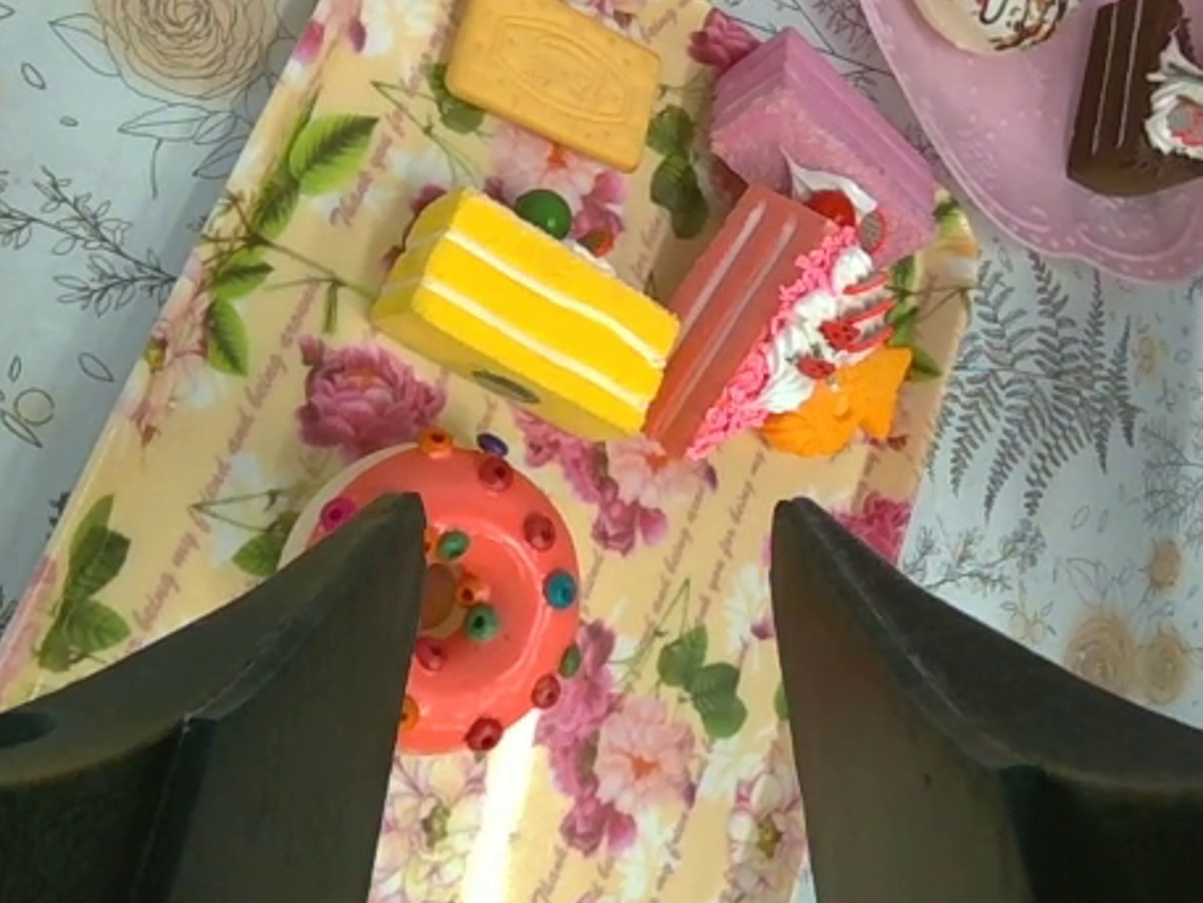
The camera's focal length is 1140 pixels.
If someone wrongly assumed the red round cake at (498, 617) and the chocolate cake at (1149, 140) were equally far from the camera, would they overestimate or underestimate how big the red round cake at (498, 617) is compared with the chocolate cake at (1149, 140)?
Overestimate.
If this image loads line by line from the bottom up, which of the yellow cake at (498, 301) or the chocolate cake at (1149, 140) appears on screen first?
The yellow cake.
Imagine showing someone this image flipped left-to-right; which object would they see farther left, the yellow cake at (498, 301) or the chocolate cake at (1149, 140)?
The chocolate cake.
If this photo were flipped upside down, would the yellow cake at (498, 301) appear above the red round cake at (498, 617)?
No.
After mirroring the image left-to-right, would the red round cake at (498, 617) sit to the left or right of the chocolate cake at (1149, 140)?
Right.
